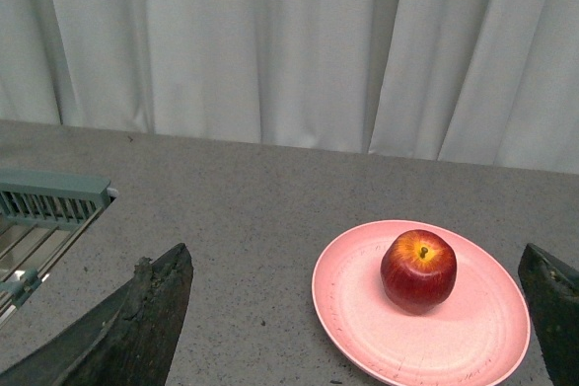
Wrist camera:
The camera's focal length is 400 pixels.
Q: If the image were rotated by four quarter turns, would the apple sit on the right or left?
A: right
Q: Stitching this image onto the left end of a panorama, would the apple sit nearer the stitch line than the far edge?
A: yes
